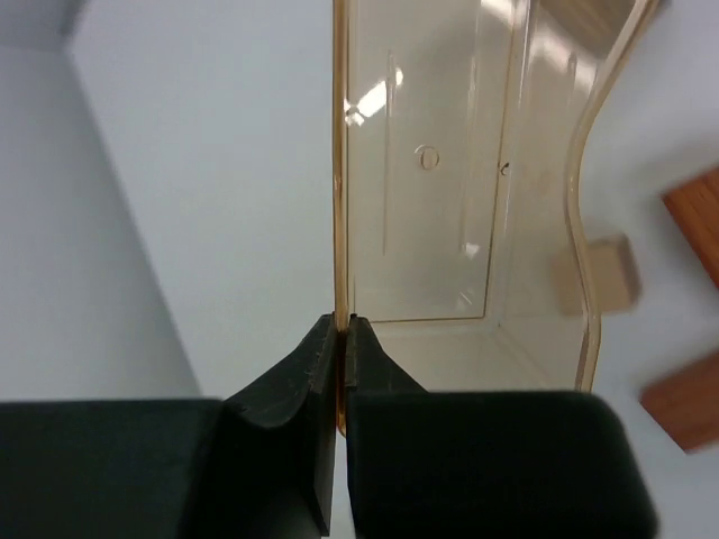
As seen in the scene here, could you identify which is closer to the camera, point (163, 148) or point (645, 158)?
point (645, 158)

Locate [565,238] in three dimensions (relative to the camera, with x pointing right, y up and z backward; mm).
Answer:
(92, 14, -199)

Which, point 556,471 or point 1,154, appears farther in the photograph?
point 1,154

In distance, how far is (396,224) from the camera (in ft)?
0.568

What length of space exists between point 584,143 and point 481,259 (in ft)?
0.248

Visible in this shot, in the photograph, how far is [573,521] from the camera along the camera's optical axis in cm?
2.8

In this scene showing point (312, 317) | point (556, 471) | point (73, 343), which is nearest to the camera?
point (556, 471)

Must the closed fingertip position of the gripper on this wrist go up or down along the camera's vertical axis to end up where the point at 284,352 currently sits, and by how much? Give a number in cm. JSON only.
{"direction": "down", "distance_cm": 5.7}

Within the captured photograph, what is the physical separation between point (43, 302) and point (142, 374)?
0.472ft

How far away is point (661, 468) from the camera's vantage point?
21.8cm

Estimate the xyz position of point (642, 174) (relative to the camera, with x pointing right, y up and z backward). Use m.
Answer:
(0.127, 0.044, -0.200)

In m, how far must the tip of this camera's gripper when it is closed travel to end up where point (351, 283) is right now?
0.029

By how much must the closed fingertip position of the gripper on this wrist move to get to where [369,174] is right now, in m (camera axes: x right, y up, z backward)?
(0.009, 0.054, -0.016)

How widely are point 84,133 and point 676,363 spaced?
699 mm

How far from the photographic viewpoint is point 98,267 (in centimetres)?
56.7

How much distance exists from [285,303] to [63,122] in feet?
1.464

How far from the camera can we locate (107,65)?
1.677 ft

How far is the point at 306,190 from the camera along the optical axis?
0.343m

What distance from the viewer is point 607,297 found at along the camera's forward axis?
0.192 metres

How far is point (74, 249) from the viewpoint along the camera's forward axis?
55.4 cm

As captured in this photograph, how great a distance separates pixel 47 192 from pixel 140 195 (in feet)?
0.435

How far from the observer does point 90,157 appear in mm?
595

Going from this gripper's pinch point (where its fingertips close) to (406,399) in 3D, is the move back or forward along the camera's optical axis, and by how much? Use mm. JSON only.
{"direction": "back", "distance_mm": 115}

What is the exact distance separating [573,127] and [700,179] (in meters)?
0.055

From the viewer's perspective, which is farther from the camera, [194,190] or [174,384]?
[174,384]

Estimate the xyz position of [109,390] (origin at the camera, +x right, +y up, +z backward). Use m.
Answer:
(-0.316, -0.149, -0.542)

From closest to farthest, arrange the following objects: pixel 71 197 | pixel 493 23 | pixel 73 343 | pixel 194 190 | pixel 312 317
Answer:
1. pixel 493 23
2. pixel 312 317
3. pixel 194 190
4. pixel 73 343
5. pixel 71 197
